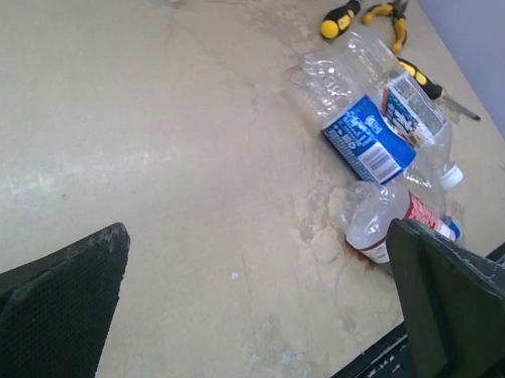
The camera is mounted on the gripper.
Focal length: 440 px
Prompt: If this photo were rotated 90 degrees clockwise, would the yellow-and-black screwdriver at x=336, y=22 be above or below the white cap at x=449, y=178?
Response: above

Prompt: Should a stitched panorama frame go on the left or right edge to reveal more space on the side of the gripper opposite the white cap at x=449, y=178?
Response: left

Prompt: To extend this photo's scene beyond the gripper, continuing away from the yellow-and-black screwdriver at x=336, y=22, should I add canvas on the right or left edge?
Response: left

